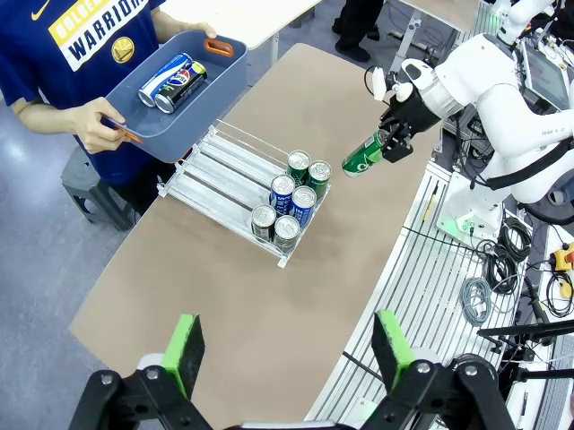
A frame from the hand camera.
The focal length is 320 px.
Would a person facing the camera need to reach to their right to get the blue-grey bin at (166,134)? yes
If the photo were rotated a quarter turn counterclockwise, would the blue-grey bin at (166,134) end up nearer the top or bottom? bottom
